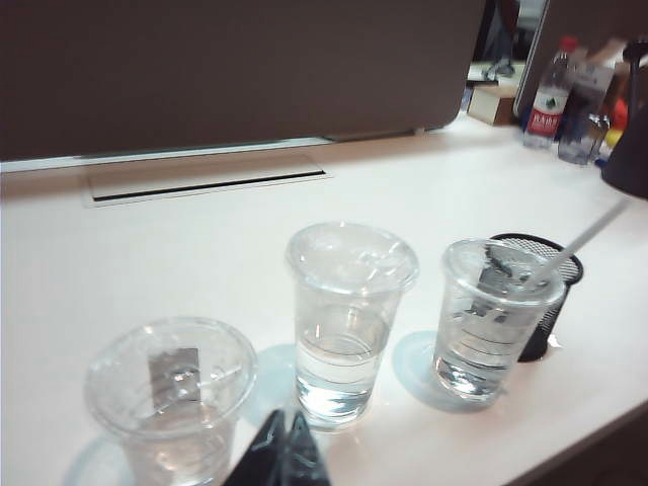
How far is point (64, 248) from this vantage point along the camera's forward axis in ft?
1.810

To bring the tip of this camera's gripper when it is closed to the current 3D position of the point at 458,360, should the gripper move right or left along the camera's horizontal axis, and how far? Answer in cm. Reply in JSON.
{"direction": "right", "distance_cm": 11.6}

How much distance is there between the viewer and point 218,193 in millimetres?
714

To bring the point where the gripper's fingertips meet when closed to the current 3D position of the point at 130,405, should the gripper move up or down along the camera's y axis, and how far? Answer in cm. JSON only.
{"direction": "down", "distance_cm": 5.3}

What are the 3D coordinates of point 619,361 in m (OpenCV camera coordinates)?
(0.297, 0.122, 0.478)

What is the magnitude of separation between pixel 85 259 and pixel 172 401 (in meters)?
0.337

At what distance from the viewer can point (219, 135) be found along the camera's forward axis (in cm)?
83.2

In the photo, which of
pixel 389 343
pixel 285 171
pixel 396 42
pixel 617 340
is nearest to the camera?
pixel 389 343

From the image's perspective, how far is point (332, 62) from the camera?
85.6cm

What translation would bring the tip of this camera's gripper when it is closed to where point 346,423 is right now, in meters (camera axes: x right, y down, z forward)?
(0.021, 0.110, 0.284)

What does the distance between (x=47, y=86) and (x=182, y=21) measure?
0.218 metres

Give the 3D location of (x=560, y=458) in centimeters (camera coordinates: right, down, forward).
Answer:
(18.8, 17.7, 38.1)

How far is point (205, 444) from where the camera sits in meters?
0.267

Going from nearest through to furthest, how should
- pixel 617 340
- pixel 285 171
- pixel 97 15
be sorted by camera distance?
pixel 617 340, pixel 97 15, pixel 285 171

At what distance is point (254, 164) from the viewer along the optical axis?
2.711ft

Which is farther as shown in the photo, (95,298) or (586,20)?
(586,20)

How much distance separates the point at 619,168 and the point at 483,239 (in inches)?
25.96

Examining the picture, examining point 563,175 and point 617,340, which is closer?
point 617,340

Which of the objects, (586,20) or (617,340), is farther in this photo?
(586,20)

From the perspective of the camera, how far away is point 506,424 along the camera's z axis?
39.5 centimetres

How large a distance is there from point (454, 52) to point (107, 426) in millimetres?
963

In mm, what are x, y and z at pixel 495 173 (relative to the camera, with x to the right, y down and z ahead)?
(320, -139, 906)

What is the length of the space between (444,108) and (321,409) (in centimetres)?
85.2

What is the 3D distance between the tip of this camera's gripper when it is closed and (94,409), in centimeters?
19.5

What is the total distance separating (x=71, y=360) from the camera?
1.332 ft

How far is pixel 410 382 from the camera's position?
0.425m

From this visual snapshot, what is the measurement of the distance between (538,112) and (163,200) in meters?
0.821
